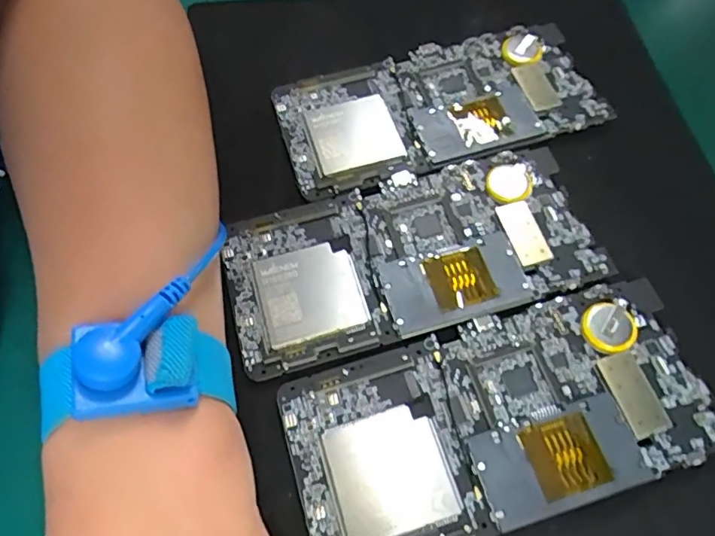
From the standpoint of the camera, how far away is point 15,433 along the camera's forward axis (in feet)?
0.689

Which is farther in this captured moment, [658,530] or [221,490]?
[658,530]

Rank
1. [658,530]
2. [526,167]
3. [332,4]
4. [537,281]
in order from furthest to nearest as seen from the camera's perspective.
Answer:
[332,4] > [526,167] > [537,281] > [658,530]

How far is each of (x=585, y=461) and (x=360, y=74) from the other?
201mm

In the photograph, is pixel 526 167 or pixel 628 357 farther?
pixel 526 167

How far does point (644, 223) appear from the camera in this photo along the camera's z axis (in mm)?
280

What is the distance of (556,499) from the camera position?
0.616ft

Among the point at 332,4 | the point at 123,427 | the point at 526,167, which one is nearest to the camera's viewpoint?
the point at 123,427

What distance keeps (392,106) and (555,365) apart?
142 mm

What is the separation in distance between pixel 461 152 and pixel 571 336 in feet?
0.311

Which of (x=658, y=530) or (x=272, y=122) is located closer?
(x=658, y=530)

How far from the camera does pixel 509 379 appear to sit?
210 mm

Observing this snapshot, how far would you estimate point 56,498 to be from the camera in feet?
0.485

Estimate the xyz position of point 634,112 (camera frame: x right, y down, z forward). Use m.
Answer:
(0.125, -0.070, 0.250)

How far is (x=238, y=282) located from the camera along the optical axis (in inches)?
9.12

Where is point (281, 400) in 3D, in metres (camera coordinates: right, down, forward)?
(-0.029, 0.050, 0.210)

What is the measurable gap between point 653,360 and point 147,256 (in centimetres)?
18.4

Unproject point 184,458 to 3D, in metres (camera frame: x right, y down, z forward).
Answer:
(-0.048, 0.053, 0.152)

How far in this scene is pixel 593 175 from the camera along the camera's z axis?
268mm

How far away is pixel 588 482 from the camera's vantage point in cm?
18.8

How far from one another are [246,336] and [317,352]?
0.030 metres

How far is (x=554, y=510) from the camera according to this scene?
0.188 m
